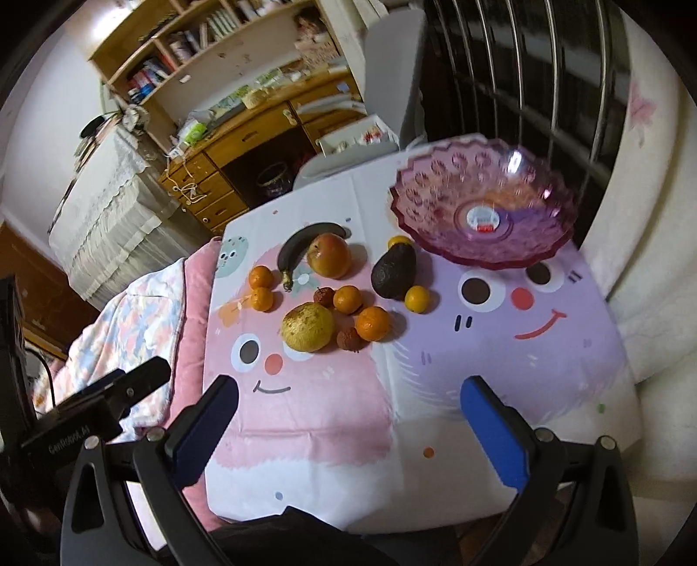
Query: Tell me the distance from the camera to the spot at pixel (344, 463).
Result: It's 11 inches away.
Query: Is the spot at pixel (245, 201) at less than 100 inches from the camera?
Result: Yes.
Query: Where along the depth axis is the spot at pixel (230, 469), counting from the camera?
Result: Its depth is about 13 inches.
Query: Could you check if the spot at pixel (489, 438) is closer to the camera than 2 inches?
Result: No.
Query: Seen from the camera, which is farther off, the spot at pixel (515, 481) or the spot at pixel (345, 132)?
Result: I'd go with the spot at pixel (345, 132).
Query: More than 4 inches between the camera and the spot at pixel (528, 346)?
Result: Yes.
